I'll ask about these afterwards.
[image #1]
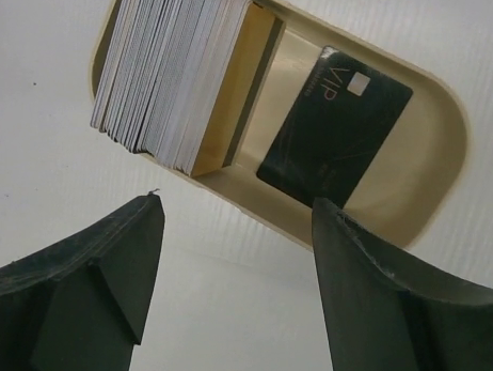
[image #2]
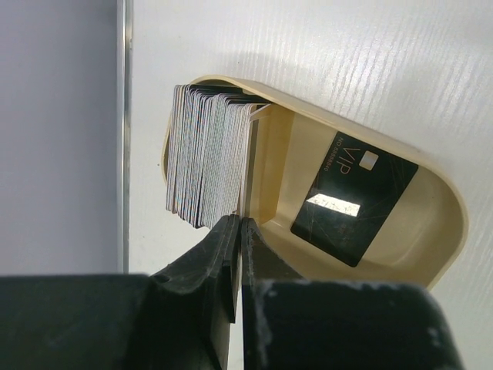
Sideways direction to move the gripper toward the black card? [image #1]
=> right
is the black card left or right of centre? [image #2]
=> right
